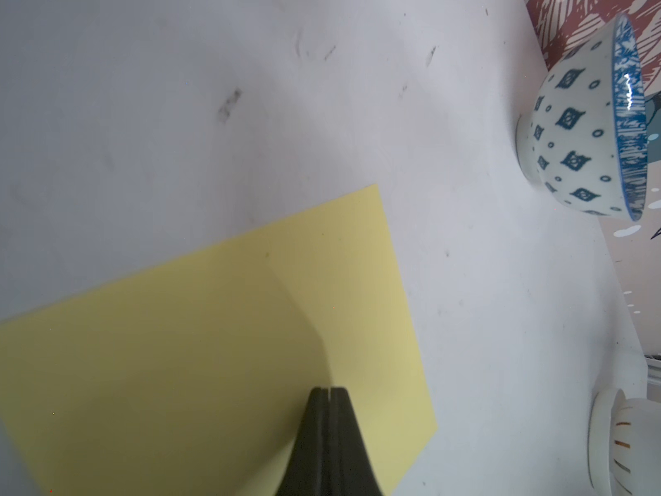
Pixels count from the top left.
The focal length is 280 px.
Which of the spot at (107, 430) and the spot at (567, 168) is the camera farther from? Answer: the spot at (567, 168)
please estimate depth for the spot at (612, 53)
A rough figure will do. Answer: 0.14 m
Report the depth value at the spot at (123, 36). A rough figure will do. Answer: 0.07 m
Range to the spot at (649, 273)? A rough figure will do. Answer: 0.44 m
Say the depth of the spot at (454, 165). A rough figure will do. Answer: 0.15 m
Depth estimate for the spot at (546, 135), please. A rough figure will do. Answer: 0.17 m
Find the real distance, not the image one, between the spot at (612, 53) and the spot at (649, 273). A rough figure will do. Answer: 0.48 m
